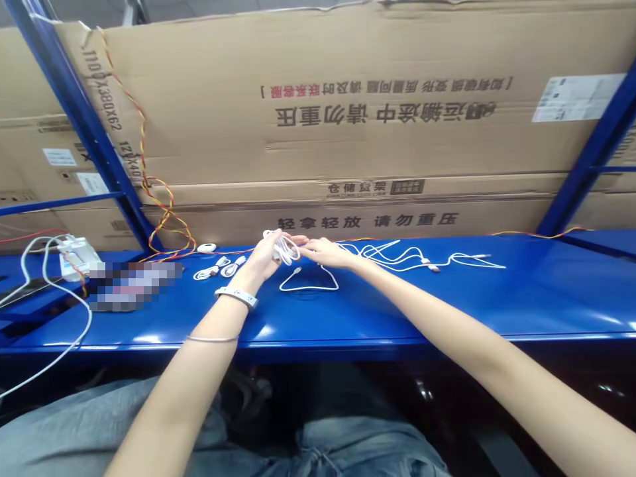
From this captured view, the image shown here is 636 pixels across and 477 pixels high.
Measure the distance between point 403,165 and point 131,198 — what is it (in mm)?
693

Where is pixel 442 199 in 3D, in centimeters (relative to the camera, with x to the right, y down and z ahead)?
(31.9, -13.4, 57.6)

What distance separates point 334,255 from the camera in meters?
0.36

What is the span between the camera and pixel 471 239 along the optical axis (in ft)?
2.04

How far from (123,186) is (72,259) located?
0.27 metres

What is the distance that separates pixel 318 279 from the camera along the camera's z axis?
426mm

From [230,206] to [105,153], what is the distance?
31.8 cm

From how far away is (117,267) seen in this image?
48.9 centimetres

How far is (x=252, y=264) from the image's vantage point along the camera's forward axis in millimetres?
336

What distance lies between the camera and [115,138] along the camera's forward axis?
0.44m

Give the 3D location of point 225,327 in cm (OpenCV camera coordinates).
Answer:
(-11.9, 15.2, 26.1)

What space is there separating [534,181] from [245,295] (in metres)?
0.76

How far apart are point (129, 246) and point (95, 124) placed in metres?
0.43

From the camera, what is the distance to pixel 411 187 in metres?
0.54

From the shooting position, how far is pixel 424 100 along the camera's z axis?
444 millimetres

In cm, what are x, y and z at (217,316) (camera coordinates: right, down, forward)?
(-13.3, 13.5, 26.6)

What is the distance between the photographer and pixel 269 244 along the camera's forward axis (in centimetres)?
36.7

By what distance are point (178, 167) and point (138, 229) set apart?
26.9 cm
